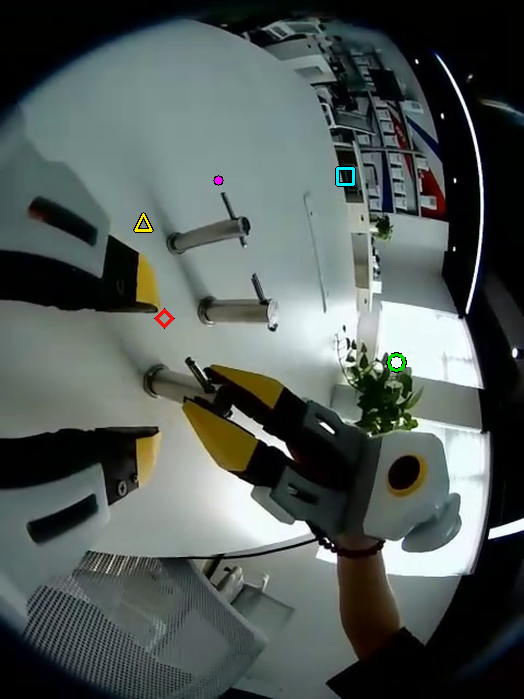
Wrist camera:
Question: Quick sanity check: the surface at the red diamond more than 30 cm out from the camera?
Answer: No

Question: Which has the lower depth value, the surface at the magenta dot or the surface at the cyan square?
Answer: It's the surface at the magenta dot.

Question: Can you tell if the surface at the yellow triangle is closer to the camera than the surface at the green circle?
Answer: Yes

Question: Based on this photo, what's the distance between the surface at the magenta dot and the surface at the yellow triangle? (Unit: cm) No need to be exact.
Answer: They're about 10 cm apart.

